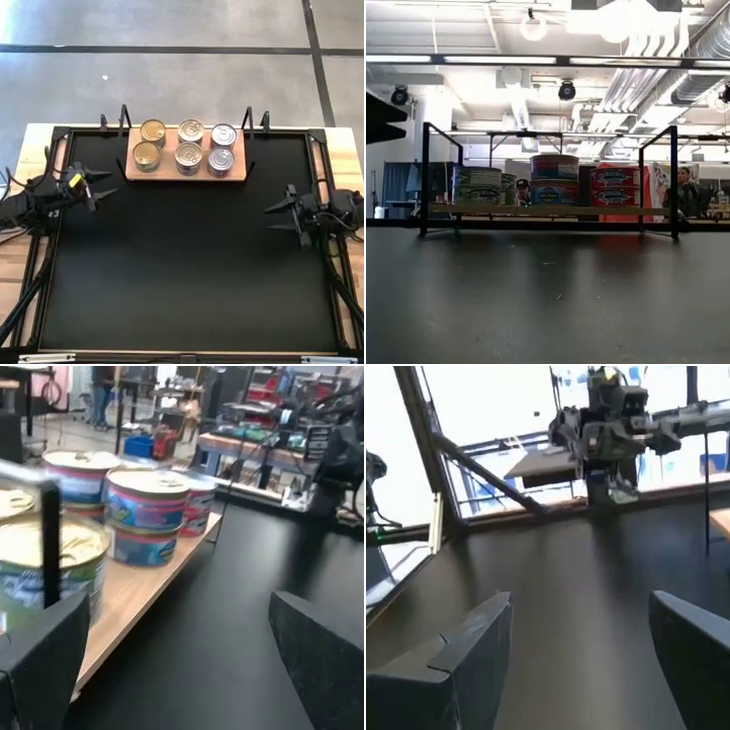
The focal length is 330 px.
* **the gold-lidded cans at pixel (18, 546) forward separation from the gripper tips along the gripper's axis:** 11.5 centimetres
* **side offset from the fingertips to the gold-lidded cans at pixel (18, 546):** 10.3 centimetres left
